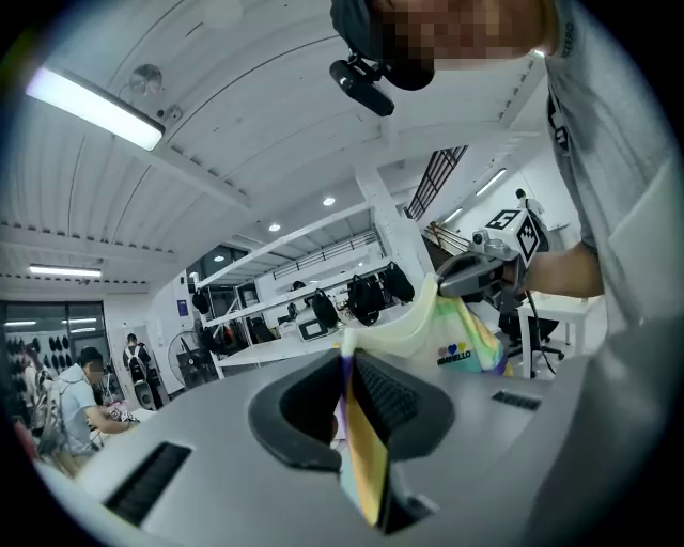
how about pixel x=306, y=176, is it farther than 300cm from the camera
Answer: no
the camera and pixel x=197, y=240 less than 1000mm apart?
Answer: no
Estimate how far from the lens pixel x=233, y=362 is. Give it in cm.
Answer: about 122cm
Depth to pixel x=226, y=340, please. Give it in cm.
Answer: about 433cm
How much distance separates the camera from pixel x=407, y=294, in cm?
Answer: about 93cm
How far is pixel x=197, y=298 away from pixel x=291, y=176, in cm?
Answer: about 174cm
